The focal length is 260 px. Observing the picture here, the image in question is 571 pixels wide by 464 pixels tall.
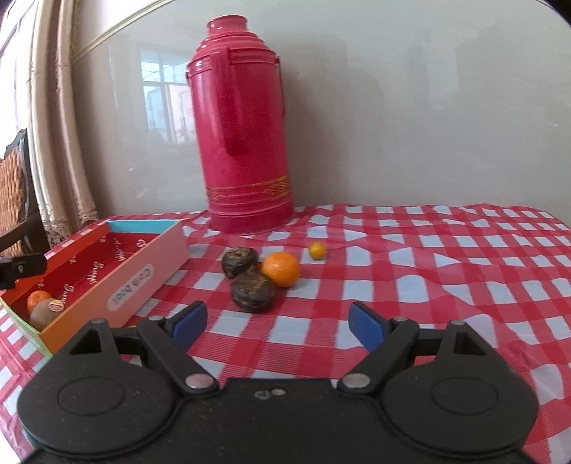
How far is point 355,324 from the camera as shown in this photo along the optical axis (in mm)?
121

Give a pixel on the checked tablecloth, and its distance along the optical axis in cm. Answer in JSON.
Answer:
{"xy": [428, 271], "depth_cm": 25.9}

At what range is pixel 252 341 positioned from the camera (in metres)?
0.211

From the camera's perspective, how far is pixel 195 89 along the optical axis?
1.130ft

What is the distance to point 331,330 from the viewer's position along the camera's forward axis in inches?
8.32

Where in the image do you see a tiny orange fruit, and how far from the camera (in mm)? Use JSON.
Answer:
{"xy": [317, 251], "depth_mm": 313}

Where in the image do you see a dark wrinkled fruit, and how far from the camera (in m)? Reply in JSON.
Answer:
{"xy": [253, 291], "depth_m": 0.240}

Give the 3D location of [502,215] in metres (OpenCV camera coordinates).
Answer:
(0.417, -0.051, 0.363)

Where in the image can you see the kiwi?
(45, 312)

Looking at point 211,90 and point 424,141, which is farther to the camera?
point 424,141

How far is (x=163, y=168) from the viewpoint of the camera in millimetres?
583

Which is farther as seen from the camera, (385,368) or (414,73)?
(414,73)

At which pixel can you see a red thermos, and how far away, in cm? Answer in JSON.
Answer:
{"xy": [243, 125], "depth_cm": 34.3}

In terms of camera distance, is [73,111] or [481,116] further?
[73,111]

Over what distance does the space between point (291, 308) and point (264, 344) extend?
49 millimetres

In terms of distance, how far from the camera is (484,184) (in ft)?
1.329

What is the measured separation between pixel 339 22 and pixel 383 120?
211mm

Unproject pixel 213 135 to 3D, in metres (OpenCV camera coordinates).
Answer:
(-0.095, -0.156, 0.359)

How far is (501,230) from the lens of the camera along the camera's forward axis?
31.5 cm

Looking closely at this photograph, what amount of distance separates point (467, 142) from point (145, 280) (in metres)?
0.572

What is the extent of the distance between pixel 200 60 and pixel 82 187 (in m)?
0.551

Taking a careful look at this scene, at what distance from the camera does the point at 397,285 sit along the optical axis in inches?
9.90
